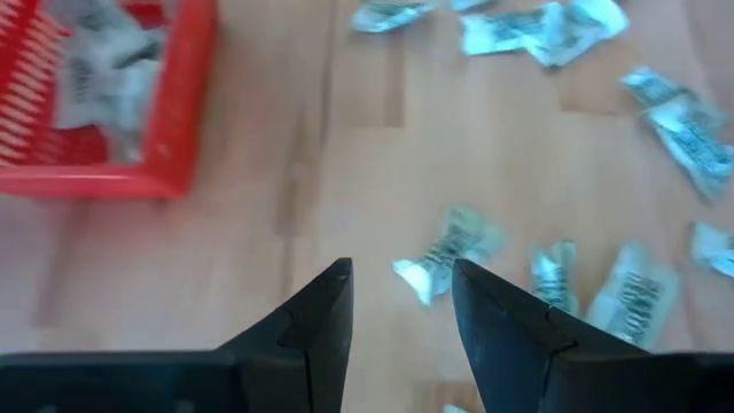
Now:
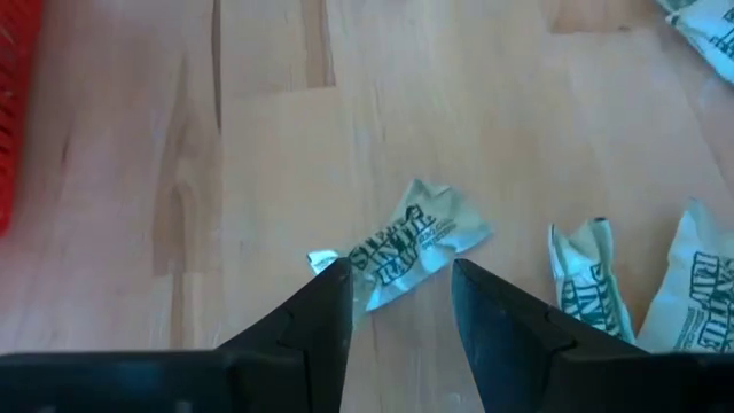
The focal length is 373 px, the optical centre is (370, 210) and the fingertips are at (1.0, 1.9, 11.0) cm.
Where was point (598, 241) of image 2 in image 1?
[564, 254]
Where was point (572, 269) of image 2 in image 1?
[544, 269]
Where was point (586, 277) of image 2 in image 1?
[552, 275]
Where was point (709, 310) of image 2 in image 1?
[630, 310]
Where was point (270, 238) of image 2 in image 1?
[353, 229]
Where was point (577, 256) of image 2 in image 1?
[548, 262]
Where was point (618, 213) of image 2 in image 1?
[583, 240]
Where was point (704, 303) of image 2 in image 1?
[628, 305]
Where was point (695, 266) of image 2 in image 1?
[626, 281]
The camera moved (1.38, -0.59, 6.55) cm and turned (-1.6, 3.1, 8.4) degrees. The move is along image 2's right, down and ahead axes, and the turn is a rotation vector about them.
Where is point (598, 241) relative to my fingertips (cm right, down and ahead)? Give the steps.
In image 1: (564, 254)
Lens distortion: small
Without the rotation = (564, 254) rotated by (1.6, -3.1, -8.4) degrees = (542, 216)
Parallax in x = 542 − 598 = -56 px
Pixels from centre = 542 − 370 = 172 px
Depth = (focal length × move right − pixels from centre × move ahead) ÷ parallax = (373 × 1.38 − 172 × 6.55) ÷ (-56) = (514.74 − 1126.6) ÷ (-56) = -611.86 ÷ (-56) = 10.9 cm
Right of the camera = (x − centre x) × depth ÷ focal length = (598 − 370) × 10.9 ÷ 373 = 6.7 cm
Down from the camera = (y − centre y) × depth ÷ focal length = (241 − 210) × 10.9 ÷ 373 = 0.9 cm
From the fingertips = (right, down, depth) − fingertips = (6.7, 0.9, 10.9) − (1.0, 1.9, 11.0) = (5.7, -1.0, -0.1) cm
Between the fingers? no
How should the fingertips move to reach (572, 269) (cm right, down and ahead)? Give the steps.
In image 1: (544, 269)
Lens distortion: small
Without the rotation = (544, 269) rotated by (1.6, -3.1, -8.4) degrees = (525, 233)
Parallax in x = 525 − 572 = -47 px
Pixels from centre = 525 − 370 = 155 px
Depth = (focal length × move right − pixels from centre × move ahead) ÷ parallax = (373 × 1.38 − 155 × 6.55) ÷ (-47) = (514.74 − 1015.25) ÷ (-47) = -500.51 ÷ (-47) = 10.6 cm
Right of the camera = (x − centre x) × depth ÷ focal length = (572 − 370) × 10.6 ÷ 373 = 5.7 cm
Down from the camera = (y − centre y) × depth ÷ focal length = (269 − 210) × 10.6 ÷ 373 = 1.7 cm
From the fingertips = (right, down, depth) − fingertips = (5.7, 1.7, 10.6) − (1.0, 1.9, 11.0) = (4.7, -0.2, -0.4) cm
Between the fingers? maybe
